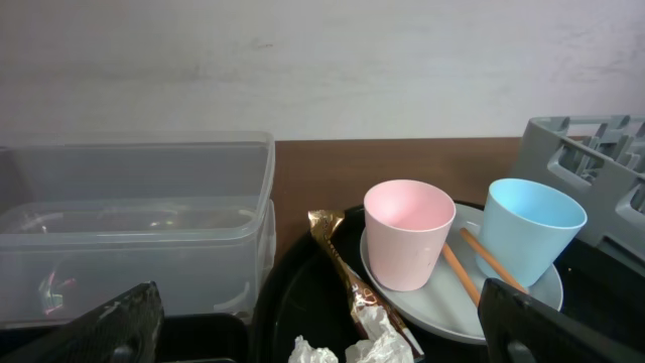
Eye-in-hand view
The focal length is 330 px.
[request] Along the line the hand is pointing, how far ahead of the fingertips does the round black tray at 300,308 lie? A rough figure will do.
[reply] The round black tray at 300,308: 14 cm.
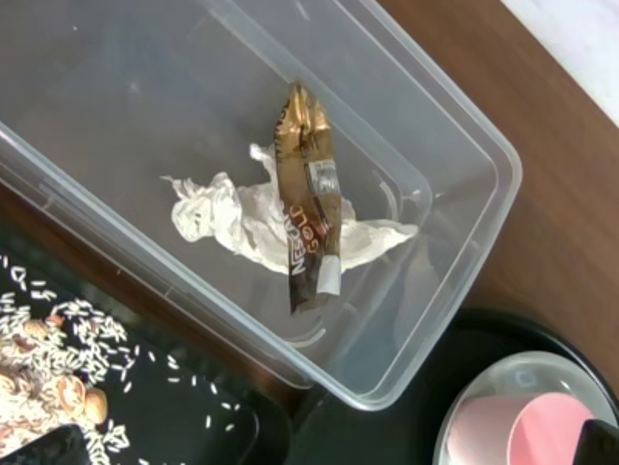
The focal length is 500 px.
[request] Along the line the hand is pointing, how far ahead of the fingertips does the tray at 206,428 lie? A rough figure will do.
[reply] The tray at 206,428: 17 cm.
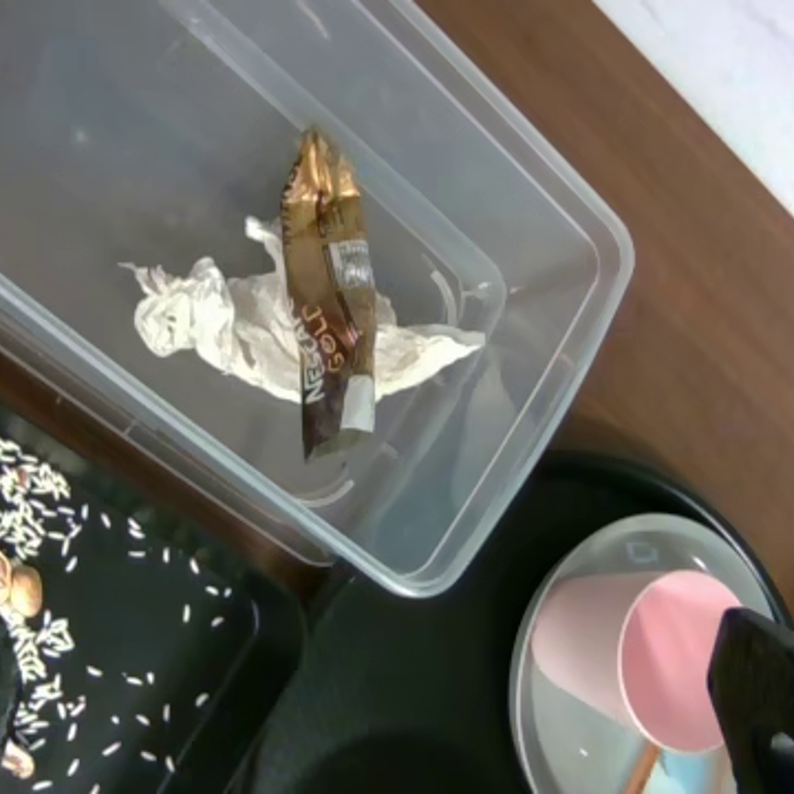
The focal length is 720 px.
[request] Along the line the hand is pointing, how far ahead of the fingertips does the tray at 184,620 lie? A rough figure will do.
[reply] The tray at 184,620: 17 cm.
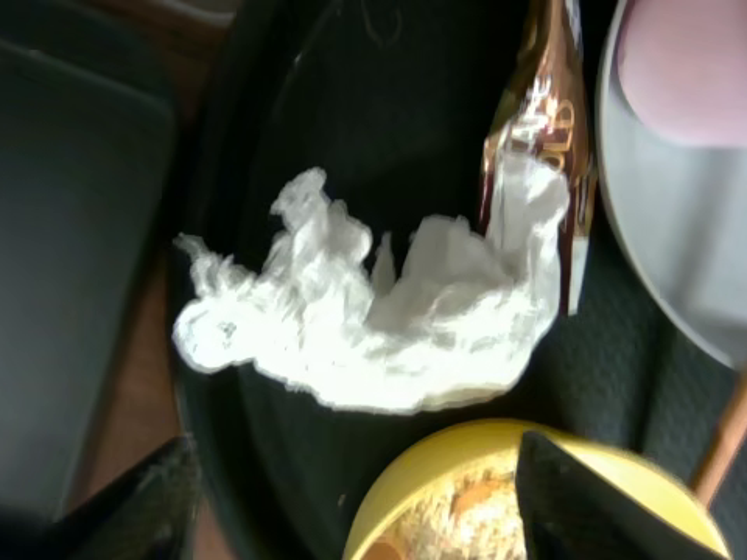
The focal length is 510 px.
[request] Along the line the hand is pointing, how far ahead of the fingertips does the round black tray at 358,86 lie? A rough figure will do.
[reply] The round black tray at 358,86: 10 cm.
